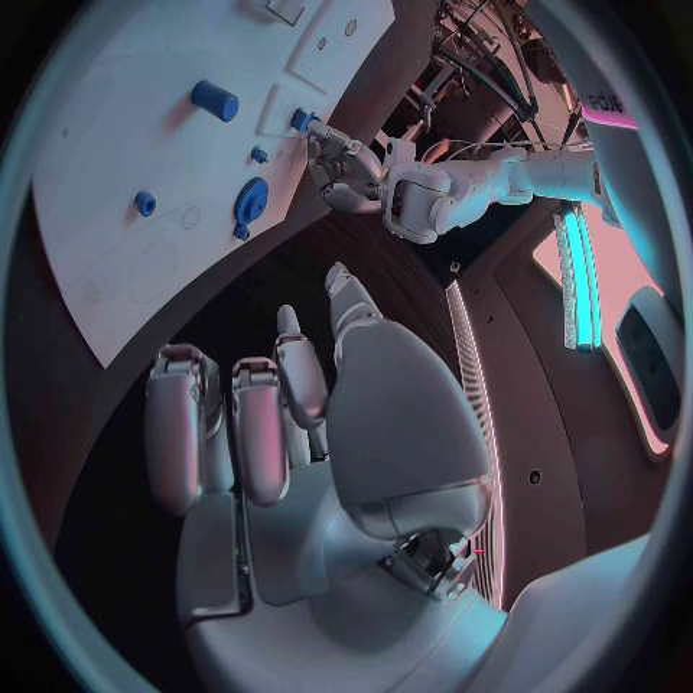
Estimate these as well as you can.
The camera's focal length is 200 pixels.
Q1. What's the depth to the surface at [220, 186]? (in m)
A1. 0.17

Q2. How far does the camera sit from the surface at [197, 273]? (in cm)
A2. 22

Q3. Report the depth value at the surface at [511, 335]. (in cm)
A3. 177

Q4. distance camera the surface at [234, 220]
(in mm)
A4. 235

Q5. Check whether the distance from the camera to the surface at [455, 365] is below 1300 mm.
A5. No

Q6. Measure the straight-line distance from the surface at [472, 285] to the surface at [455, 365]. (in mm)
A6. 1315

